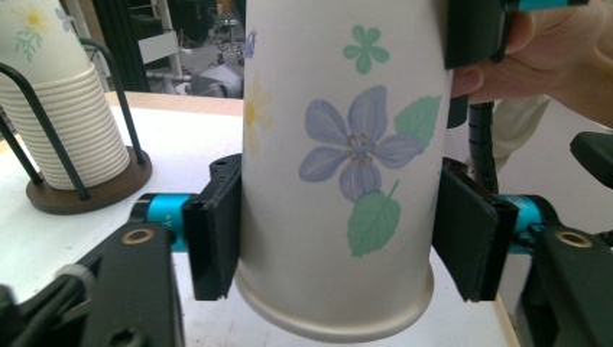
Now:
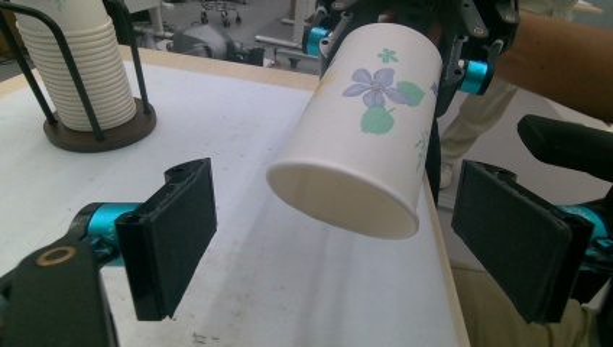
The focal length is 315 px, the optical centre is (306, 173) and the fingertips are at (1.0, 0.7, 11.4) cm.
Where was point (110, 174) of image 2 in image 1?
[92, 239]
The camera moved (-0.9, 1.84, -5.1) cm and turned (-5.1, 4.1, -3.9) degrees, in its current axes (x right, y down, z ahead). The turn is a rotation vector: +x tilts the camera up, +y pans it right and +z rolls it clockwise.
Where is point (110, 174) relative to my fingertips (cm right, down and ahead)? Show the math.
Same point in image 1: (92, 239)
Lens distortion: small
Without the rotation = (92, 239) rotated by (5.1, -4.1, 3.9) degrees = (57, 197)
Parallax in x = 57 - 110 = -53 px
Pixels from centre = 57 - 306 = -249 px
Depth = (focal length * move right - pixels from centre * move ahead) / parallax = (315 * (-0.9) - (-249) * (-5.1)) / (-53) = (-283.5 - 1269.9) / (-53) = -1553.4 / (-53) = 29.3 cm
Right of the camera: about -18.5 cm
Down from the camera: about 0.1 cm
From the fingertips = (right, down, depth) - fingertips = (-18.5, 0.1, 29.3) - (1.0, 0.7, 11.4) = (-19.5, -0.6, 17.9) cm
Between the fingers? no
